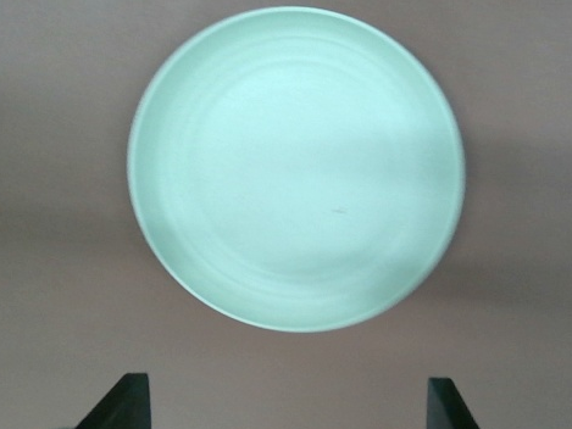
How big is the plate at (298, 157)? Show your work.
Physical size ≈ 22.7 cm
Opposite edges: (128, 169), (462, 169)
Size in pixels = 462 - 128 = 334 px
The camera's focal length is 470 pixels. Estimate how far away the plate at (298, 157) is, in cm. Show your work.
Distance from the camera = focal length * physical size / size in pixels = 470 * 22.7 / 334 = 31.9 cm
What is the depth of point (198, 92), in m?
0.32
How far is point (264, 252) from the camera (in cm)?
35.8
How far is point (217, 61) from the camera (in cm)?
31.3
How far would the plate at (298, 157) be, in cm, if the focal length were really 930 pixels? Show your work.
Distance from the camera = focal length * physical size / size in pixels = 930 * 22.7 / 334 = 63.2 cm
